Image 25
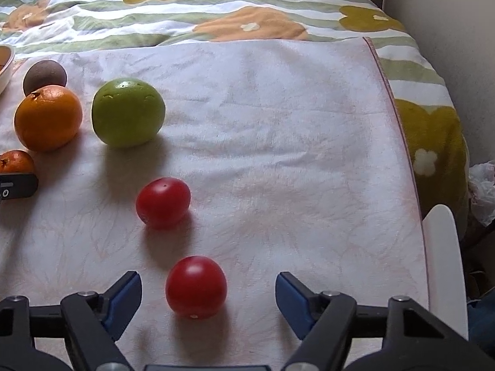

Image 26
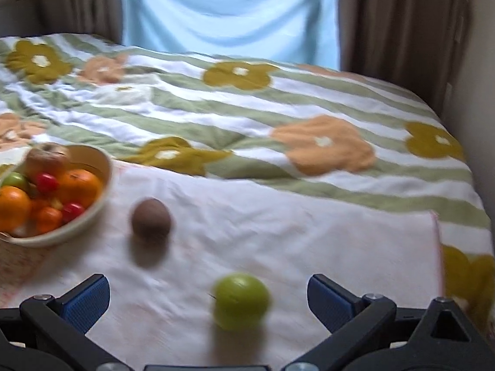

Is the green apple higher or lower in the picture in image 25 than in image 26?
higher
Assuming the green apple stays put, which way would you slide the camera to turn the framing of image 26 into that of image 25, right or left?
right
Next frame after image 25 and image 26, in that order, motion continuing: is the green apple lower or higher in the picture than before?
lower
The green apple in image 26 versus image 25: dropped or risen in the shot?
dropped
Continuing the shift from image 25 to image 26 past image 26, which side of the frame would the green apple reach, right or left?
right
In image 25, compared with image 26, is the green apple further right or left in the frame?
left
